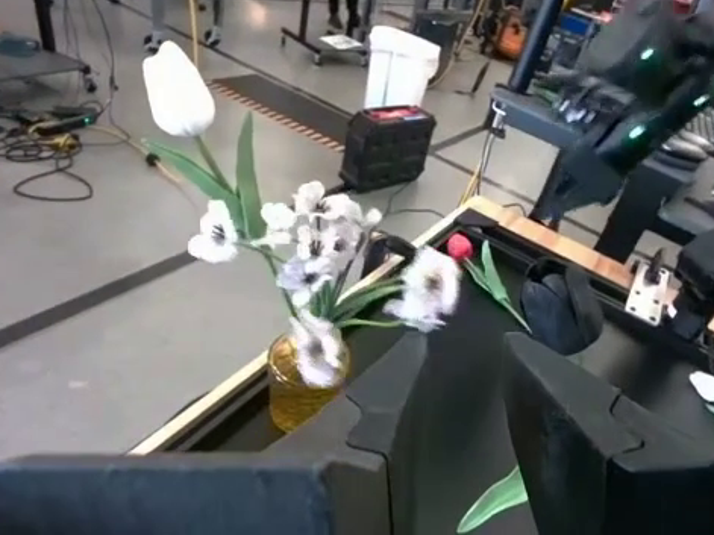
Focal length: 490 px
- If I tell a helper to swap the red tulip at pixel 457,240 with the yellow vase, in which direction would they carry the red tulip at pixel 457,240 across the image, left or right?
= left
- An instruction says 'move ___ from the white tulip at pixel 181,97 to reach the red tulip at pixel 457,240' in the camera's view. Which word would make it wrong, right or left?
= left
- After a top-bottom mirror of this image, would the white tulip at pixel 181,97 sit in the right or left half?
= left
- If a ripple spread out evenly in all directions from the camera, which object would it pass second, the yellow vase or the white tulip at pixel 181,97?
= the yellow vase
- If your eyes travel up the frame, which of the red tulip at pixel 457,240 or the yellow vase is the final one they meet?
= the red tulip
